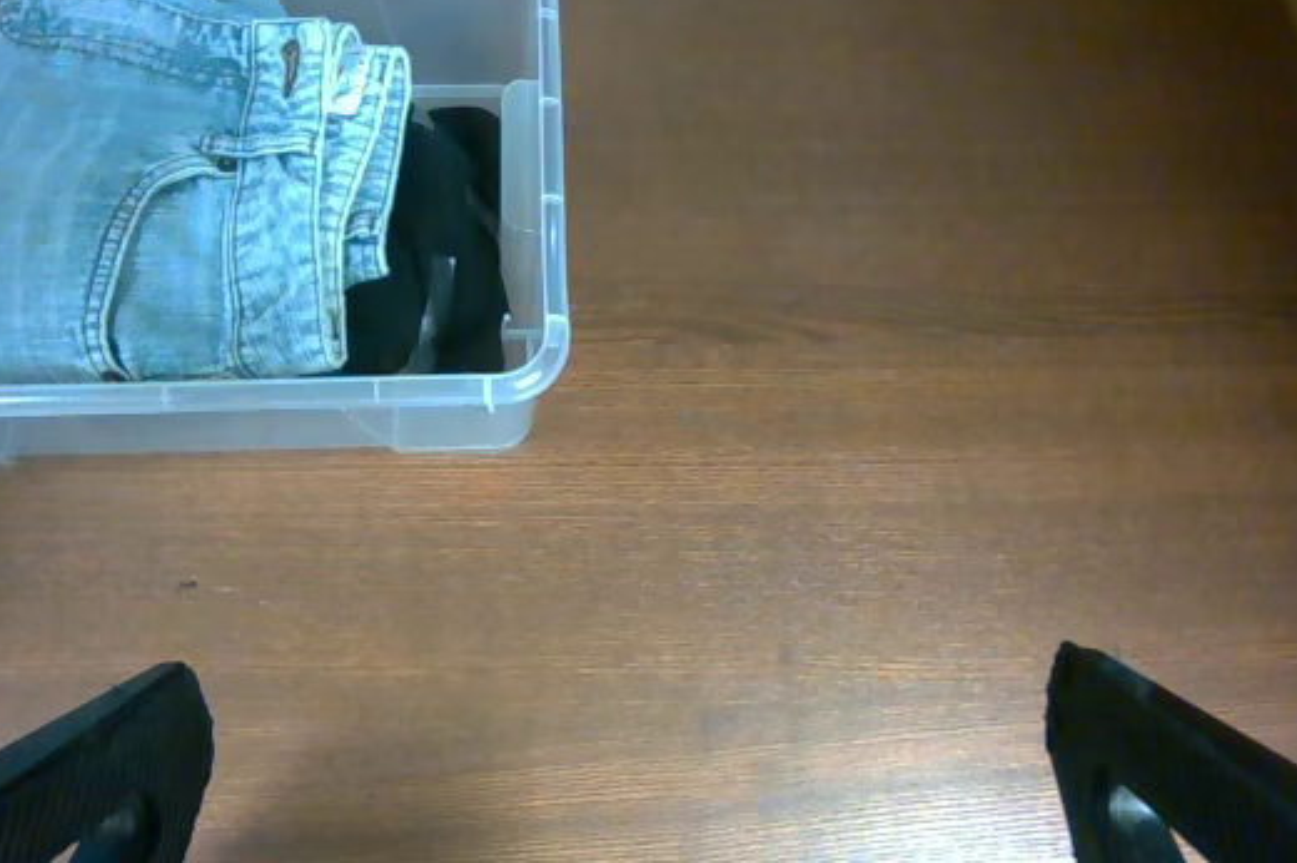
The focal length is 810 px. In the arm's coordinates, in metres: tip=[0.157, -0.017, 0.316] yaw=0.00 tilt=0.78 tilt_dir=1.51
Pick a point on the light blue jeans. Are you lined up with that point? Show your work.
Light blue jeans: at (163, 193)
Spot straight below the gripper: (554, 707)
Error right in the picture: about -0.181 m
Error up in the picture: about 0.215 m
Picture right, in the arm's axes = (cos(yaw), sin(yaw)) = (cos(0.00), sin(0.00)) = (1.000, 0.000)
Picture up, in the arm's axes = (-sin(yaw), cos(yaw)) = (0.000, 1.000)
Move = error right * picture right + error up * picture up = -0.181 * (1.000, 0.000) + 0.215 * (0.000, 1.000) = (-0.181, 0.215) m
New position = tip + move = (0.157, -0.017) + (-0.181, 0.215) = (-0.024, 0.198) m
Length of the move = sqrt((-0.181)^2 + 0.215^2) = 0.281 m
Lined up (within 0.02 m)? 0.281 >= 0.02, so no
